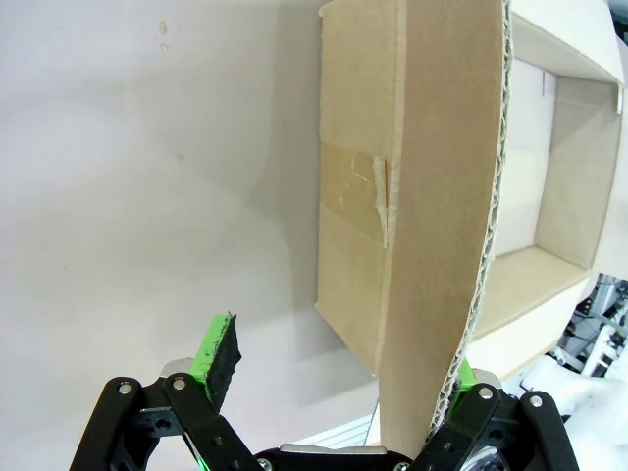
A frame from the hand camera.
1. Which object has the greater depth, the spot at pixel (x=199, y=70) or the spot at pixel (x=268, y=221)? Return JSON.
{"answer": "spot at pixel (x=268, y=221)"}
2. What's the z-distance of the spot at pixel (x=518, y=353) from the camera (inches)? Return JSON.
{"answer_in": 13}
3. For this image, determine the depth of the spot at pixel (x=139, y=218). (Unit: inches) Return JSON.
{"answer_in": 9}
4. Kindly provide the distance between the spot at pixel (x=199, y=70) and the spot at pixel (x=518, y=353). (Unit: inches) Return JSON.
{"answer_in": 16}
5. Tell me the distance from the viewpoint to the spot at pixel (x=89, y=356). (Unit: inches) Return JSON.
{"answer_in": 10}
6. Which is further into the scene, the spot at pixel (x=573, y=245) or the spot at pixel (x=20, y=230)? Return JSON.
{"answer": "spot at pixel (x=573, y=245)"}
